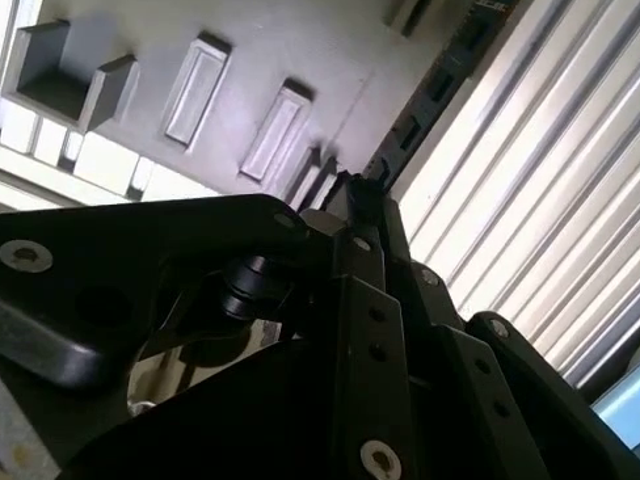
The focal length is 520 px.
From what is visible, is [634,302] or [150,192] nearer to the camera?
[150,192]

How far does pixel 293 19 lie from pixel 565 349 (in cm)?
28.6

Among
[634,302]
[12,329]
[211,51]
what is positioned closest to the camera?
[12,329]

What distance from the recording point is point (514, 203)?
30.8 cm

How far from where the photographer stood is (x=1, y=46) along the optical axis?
10.53 inches

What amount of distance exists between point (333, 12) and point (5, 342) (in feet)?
0.74

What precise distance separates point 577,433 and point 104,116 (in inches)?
9.75

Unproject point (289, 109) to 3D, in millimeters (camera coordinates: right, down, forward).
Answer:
(-16, -67, 268)

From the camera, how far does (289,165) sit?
286 millimetres

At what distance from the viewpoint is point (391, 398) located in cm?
7.3

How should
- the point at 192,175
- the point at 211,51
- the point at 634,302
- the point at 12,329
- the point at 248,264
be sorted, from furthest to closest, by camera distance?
the point at 634,302
the point at 192,175
the point at 211,51
the point at 248,264
the point at 12,329

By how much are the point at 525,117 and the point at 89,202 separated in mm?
254

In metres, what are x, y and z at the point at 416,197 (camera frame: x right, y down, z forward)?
(0.057, -0.025, 0.306)

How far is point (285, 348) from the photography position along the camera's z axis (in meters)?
0.09

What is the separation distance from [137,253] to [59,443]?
0.098 ft

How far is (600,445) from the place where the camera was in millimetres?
86

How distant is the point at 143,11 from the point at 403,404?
243 millimetres

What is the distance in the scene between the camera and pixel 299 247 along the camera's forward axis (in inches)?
4.23

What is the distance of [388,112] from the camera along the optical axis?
27.4 centimetres

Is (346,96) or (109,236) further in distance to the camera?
(346,96)

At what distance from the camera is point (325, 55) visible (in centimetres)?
26.1

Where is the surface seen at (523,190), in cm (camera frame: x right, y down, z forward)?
(12.2, -2.9, 30.3)

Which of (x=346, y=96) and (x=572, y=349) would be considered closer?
(x=346, y=96)
